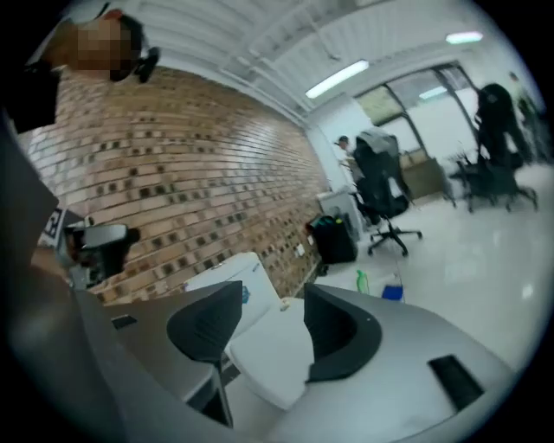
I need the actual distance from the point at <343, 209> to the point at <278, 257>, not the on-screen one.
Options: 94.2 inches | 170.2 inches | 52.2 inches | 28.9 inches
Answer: 52.2 inches
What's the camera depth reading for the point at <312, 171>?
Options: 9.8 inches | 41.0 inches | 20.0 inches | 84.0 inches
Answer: 84.0 inches
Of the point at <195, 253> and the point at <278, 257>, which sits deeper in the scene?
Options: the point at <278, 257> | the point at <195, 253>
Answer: the point at <278, 257>
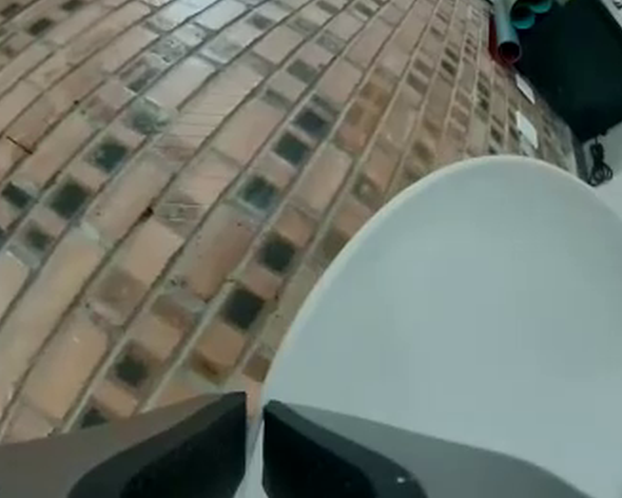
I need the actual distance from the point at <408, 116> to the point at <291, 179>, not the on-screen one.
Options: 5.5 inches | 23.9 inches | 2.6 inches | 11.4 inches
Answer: 11.4 inches
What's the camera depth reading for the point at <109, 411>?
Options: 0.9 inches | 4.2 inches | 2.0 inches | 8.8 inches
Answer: 8.8 inches
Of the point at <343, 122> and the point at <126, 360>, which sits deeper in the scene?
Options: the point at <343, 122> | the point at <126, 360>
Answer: the point at <343, 122>
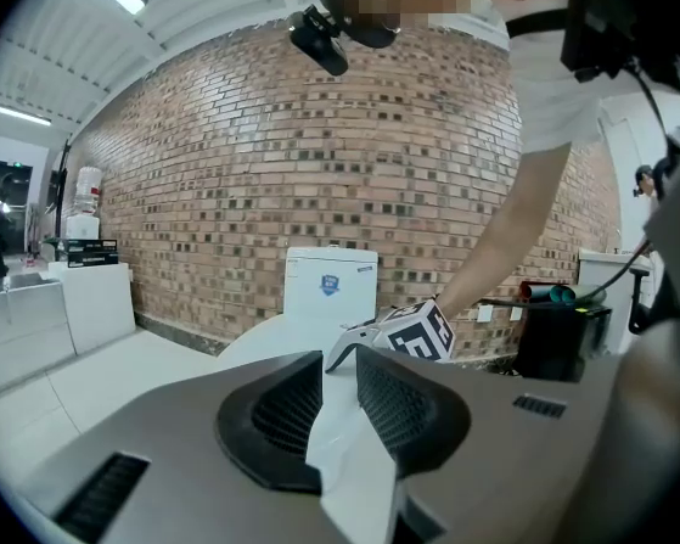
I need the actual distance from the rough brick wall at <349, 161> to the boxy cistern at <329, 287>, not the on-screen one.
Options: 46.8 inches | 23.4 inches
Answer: 23.4 inches
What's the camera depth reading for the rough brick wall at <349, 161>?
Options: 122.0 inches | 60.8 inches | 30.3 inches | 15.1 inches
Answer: 30.3 inches
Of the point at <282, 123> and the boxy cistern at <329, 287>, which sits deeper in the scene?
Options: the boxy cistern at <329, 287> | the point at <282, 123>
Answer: the point at <282, 123>
